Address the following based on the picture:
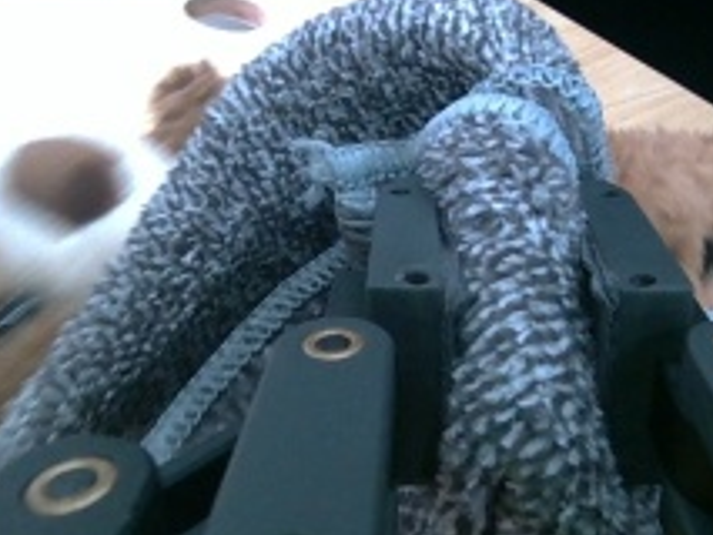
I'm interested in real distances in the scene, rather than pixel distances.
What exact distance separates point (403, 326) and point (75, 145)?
0.291 metres

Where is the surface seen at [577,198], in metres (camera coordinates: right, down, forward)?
(0.032, -0.010, 0.100)

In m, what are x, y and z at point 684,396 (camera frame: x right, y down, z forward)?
(0.034, 0.013, 0.072)

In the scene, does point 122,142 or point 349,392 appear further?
point 122,142

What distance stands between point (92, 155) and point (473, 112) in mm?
267

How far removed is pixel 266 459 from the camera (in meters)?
0.063

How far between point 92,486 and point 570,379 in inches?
2.00

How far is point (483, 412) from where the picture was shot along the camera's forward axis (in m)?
0.083

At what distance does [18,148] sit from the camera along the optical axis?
0.330m

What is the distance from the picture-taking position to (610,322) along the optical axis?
0.080m

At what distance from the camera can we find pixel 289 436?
6.5 centimetres

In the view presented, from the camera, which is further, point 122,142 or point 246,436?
point 122,142

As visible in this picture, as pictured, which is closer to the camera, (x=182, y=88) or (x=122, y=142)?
(x=182, y=88)

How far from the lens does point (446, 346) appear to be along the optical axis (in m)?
0.085

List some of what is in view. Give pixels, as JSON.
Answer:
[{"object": "grey knit garment", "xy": [413, 128]}]

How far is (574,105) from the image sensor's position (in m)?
0.114

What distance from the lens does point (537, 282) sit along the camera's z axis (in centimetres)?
8.8
